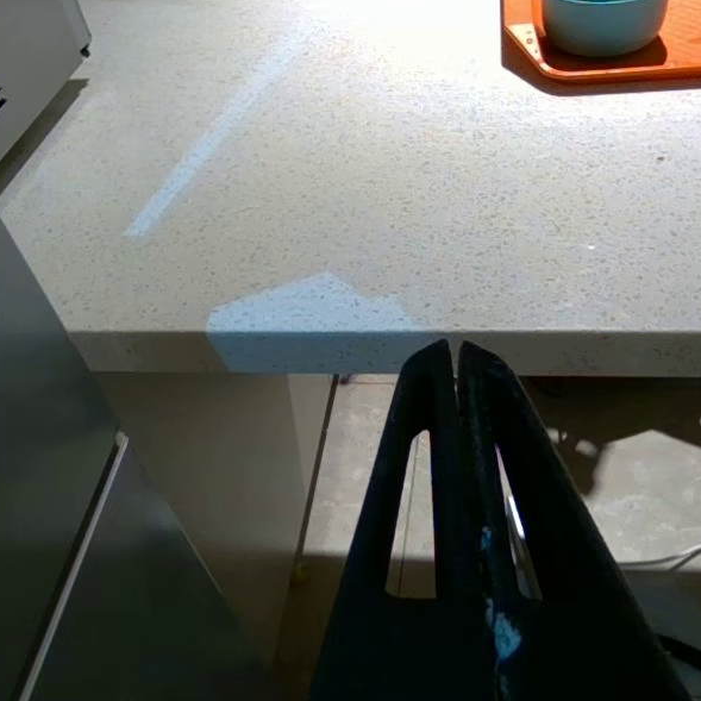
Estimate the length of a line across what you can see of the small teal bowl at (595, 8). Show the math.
Real size ≈ 9.9 cm
Endpoints: (543, 8), (665, 8)
Size in pixels = 665 − 543 = 122 px
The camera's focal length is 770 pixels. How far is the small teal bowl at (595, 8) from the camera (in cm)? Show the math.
Distance from the camera = focal length × real size ÷ size in pixels = 770 × 9.9 ÷ 122 = 62.5 cm
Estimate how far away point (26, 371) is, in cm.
38.8
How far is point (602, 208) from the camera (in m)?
0.528
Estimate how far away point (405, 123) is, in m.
0.627
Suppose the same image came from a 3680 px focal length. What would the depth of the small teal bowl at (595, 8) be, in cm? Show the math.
Distance from the camera = focal length × real size ÷ size in pixels = 3680 × 9.9 ÷ 122 = 298.6 cm
